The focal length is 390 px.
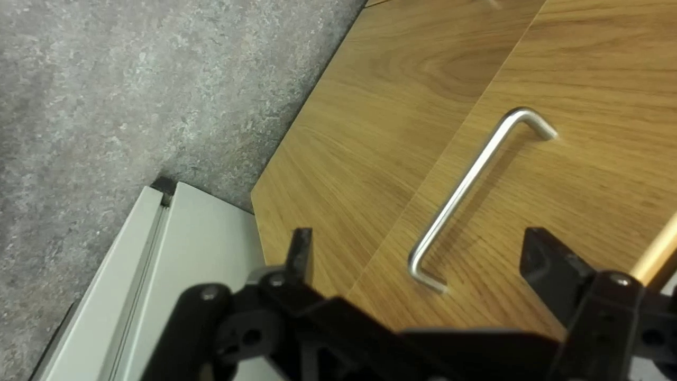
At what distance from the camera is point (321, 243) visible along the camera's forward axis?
0.445m

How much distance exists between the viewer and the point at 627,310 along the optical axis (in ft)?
0.307

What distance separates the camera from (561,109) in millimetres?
214

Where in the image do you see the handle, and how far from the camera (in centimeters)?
[464, 188], 20.5 centimeters

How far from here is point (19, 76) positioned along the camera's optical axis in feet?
2.532

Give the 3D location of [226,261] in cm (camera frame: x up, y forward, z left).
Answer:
(-11.7, 64.5, 19.0)

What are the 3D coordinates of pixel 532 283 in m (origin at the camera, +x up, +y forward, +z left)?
(-0.036, 0.150, -0.075)

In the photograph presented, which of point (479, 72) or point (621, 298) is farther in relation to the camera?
point (479, 72)

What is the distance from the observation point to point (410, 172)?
360mm

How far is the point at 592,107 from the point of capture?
0.652ft

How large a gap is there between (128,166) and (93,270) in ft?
0.864

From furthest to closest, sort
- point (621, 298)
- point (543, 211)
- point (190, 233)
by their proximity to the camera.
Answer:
point (190, 233)
point (543, 211)
point (621, 298)

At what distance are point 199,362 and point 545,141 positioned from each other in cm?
20.3

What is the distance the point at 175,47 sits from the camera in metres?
0.838

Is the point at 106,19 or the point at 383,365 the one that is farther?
the point at 106,19

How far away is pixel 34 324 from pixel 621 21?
3.833ft

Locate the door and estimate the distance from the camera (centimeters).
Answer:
(391, 137), 42.5 centimeters

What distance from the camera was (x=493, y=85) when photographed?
272mm

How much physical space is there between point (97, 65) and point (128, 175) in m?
0.240
